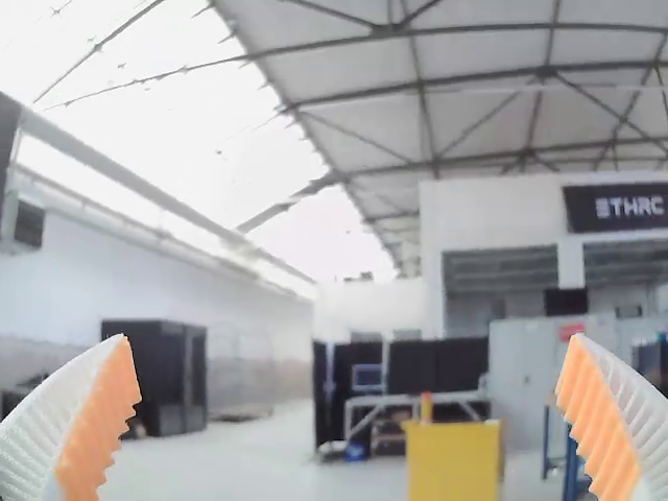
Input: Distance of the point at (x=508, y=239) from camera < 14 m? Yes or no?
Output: Yes.
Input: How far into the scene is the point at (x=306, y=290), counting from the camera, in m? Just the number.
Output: 10.98
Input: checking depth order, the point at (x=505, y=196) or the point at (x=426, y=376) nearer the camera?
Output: point at (x=426, y=376)
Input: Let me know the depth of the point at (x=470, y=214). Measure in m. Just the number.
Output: 8.28
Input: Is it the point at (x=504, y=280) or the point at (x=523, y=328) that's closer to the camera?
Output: point at (x=523, y=328)
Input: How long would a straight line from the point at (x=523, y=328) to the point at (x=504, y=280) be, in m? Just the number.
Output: 1.36
